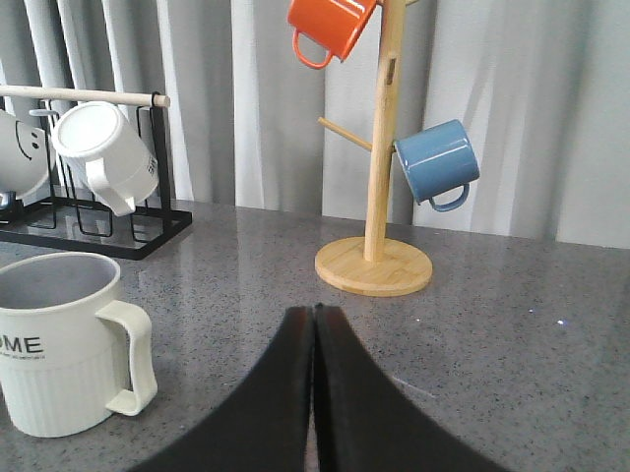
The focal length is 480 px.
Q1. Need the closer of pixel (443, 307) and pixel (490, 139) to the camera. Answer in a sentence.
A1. Checking pixel (443, 307) against pixel (490, 139), the one with less depth is pixel (443, 307).

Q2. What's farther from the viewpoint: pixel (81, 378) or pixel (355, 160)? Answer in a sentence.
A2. In terms of distance to the camera, between pixel (81, 378) and pixel (355, 160) the larger belongs to pixel (355, 160).

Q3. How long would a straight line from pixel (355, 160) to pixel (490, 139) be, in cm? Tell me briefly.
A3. Straight-line distance, pixel (355, 160) to pixel (490, 139): 17.6 cm.

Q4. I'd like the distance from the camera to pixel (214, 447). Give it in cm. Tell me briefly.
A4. The depth of pixel (214, 447) is 6.4 cm.

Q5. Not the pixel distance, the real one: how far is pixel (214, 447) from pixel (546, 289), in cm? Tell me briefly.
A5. The distance of pixel (214, 447) from pixel (546, 289) is about 53.0 cm.

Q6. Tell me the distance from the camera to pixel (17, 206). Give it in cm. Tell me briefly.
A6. The scene depth at pixel (17, 206) is 64.1 cm.

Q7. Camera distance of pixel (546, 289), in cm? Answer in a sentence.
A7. By my estimate, pixel (546, 289) is 52.2 cm from the camera.

